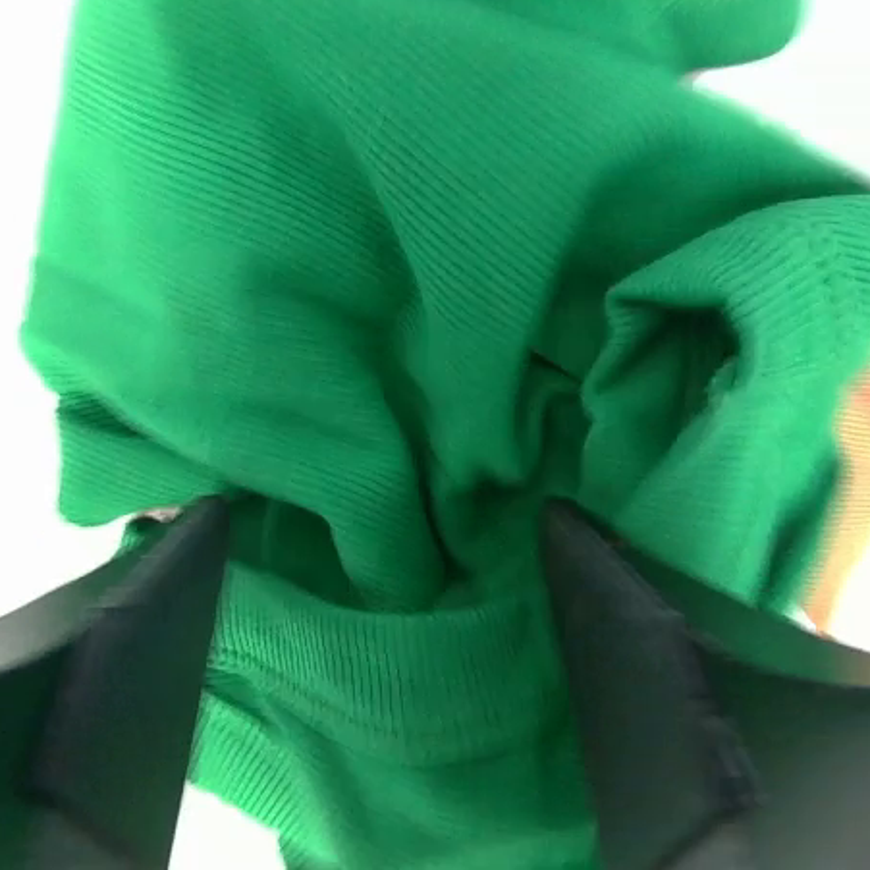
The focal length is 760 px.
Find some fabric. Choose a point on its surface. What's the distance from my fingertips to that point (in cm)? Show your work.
Where the fingertips would meet: pixel (382, 514), depth ≈ 14.9 cm
Fabric: pixel (411, 261), depth ≈ 12.1 cm
Forward = object depth - fingertip depth = 12.1 - 14.9 = -2.8 cm
Right of the fingertips ≈ 0.5 cm
Down from the fingertips ≈ -4.4 cm
Distance = sqrt(forward^2 + right^2 + down^2) = sqrt((-2.8)^2 + 0.5^2 + (-4.4)^2) = 5.2 cm
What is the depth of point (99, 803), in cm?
8.0
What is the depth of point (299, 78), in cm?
11.8
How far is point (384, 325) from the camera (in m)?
0.133
